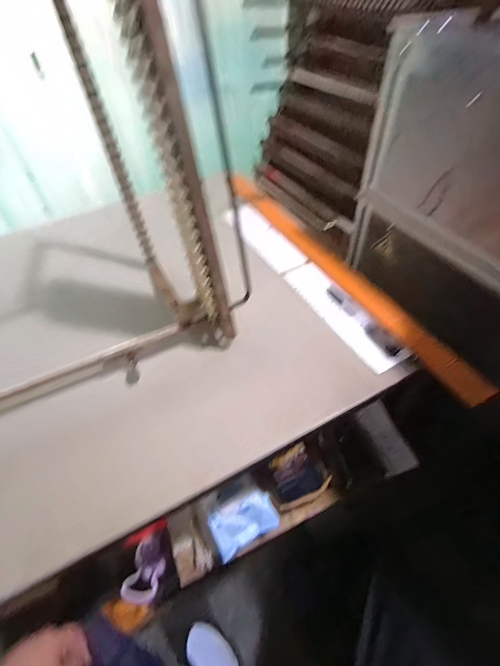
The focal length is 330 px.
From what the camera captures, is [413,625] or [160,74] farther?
[413,625]

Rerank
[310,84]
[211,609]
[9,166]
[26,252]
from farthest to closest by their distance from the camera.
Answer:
[9,166] > [211,609] > [310,84] > [26,252]

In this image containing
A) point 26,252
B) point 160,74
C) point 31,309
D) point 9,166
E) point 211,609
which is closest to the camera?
point 160,74

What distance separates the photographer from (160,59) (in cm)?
24.4

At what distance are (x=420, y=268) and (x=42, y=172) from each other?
129.0cm

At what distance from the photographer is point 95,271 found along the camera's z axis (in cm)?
56.1

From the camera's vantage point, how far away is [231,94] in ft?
2.48

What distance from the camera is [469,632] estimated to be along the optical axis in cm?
38.7

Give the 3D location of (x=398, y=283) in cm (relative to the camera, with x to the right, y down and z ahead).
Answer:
(21.9, -7.3, 48.3)

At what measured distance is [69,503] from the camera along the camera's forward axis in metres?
0.56

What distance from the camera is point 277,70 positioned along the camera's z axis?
2.457 feet

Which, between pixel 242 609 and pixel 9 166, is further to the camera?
pixel 9 166

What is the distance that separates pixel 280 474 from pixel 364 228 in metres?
0.40

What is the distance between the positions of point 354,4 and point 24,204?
115.8 centimetres

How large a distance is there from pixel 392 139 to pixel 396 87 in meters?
0.05

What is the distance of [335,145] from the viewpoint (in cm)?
66.7

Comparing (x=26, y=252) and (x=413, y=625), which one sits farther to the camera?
(x=26, y=252)

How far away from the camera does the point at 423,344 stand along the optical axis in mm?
387

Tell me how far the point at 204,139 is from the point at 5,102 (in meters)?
1.17

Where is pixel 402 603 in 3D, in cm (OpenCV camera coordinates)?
(20.1, 35.8, 43.3)

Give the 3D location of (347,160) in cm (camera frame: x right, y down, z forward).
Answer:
(19.4, -34.3, 65.0)

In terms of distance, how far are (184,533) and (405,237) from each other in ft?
1.78

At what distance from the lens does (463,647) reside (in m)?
0.38
